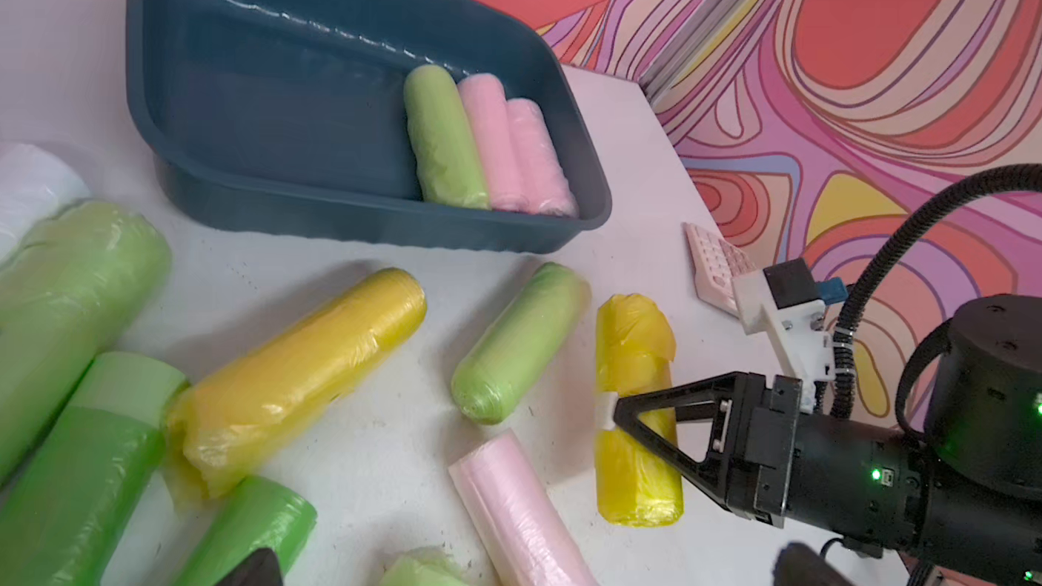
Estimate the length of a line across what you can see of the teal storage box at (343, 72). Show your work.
True size ~ 36.6 cm
Endpoints: (125, 53), (571, 92)
Apparent size = sqrt((571 - 125)**2 + (92 - 53)**2) = 448 px
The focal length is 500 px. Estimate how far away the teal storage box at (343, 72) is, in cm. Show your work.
Depth = focal length * true size / apparent size = 500 * 36.6 / 448 = 40.8 cm
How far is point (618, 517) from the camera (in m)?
0.308
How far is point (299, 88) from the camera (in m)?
0.406
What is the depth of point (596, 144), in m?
0.628
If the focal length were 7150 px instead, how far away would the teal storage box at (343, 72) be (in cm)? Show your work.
Depth = focal length * true size / apparent size = 7150 * 36.6 / 448 = 584.1 cm
